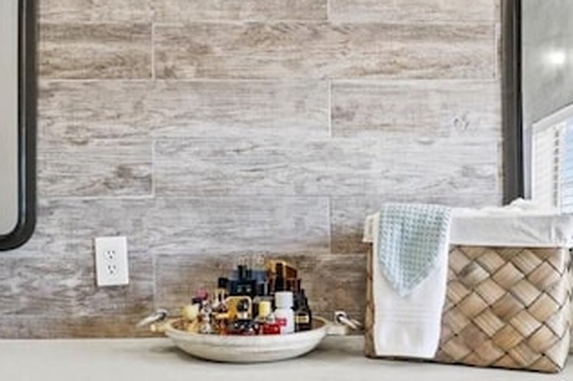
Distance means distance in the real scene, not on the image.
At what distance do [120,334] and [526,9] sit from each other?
1.34 m

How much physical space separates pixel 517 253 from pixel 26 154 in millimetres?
1180

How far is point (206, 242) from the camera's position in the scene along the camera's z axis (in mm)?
1590

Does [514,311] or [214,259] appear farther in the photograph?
[214,259]

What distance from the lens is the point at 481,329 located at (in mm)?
1268

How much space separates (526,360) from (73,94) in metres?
1.22

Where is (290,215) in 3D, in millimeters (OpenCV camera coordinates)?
(8, 68, 1607)

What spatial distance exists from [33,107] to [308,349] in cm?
92

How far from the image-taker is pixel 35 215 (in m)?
1.55

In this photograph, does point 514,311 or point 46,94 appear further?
point 46,94

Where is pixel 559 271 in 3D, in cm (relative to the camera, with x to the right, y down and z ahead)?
(55, 17, 127)

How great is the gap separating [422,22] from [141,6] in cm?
72

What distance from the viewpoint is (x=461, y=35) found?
5.45ft

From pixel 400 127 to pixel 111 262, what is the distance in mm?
821

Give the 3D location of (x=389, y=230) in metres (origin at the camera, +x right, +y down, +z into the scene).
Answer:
(0.22, 0.09, 1.34)

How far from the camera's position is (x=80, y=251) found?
1566 millimetres

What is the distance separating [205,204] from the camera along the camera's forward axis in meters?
1.59

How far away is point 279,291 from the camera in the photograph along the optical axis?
1429 millimetres

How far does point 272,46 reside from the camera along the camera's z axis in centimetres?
162

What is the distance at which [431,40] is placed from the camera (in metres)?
1.66
